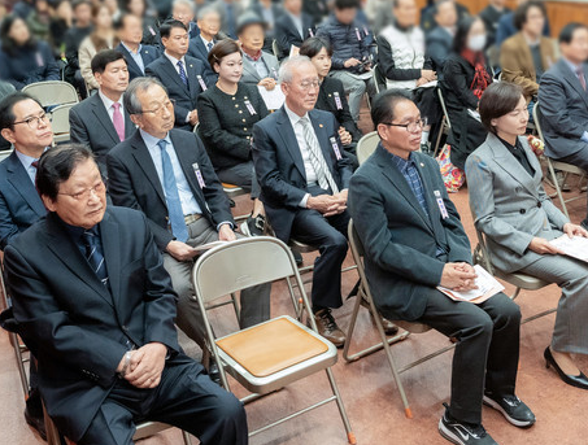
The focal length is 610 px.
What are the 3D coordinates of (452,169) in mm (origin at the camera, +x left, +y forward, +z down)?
(-1470, 5656, -495)

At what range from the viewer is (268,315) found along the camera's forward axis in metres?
3.36

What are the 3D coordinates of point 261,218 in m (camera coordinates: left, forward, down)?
(0.21, 4.06, -0.03)

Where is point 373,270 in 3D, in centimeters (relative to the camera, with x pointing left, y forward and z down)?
(-39, 300, 23)

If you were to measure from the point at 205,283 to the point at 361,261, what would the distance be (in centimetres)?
82

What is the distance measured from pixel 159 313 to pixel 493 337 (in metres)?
1.51

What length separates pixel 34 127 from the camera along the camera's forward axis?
312cm

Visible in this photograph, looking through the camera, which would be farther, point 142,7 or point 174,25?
point 174,25

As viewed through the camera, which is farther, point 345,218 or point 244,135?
point 244,135

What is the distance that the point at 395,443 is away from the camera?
9.23 ft

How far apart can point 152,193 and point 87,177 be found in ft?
3.65

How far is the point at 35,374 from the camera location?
101 inches

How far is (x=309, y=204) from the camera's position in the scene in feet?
12.0

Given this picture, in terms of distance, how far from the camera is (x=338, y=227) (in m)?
3.81

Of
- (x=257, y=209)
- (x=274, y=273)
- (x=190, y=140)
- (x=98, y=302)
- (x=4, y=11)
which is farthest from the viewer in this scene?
(x=257, y=209)

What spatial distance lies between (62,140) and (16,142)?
2092mm

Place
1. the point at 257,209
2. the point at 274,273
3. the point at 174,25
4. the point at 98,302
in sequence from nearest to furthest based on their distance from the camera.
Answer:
1. the point at 174,25
2. the point at 98,302
3. the point at 274,273
4. the point at 257,209

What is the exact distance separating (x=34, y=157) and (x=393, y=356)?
221 centimetres

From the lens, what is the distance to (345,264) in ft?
14.9

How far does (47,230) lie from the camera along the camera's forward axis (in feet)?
7.41

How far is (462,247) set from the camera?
3.10 m

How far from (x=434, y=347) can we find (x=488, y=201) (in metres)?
0.90
